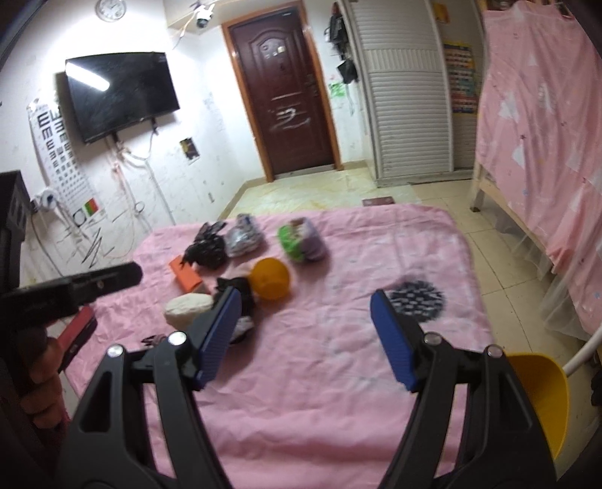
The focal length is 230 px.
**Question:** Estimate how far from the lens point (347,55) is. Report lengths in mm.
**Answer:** That's 1438 mm.

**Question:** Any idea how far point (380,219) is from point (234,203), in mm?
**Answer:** roughly 2336 mm

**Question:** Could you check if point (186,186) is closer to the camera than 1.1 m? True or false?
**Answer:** False

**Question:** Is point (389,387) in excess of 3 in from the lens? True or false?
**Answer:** True

